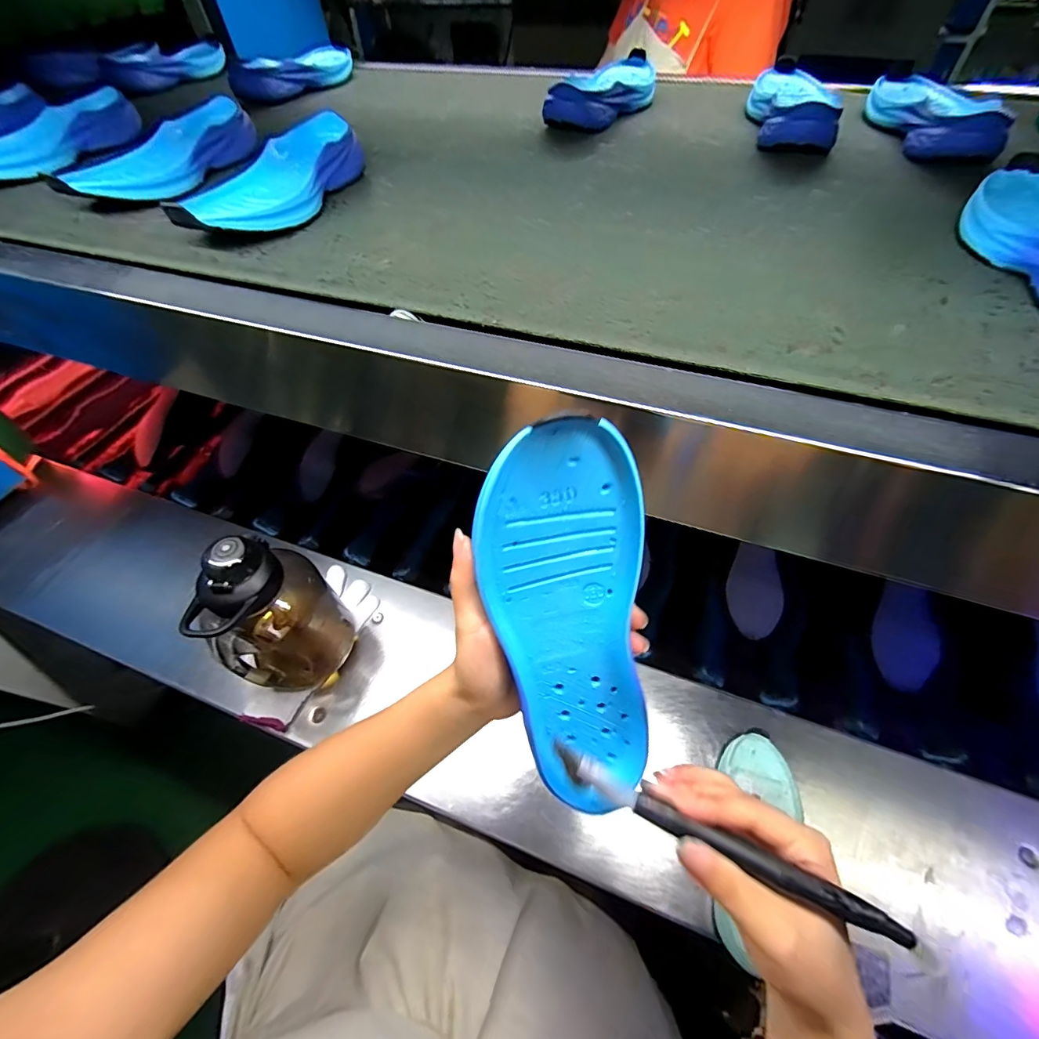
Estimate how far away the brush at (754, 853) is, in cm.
23.5
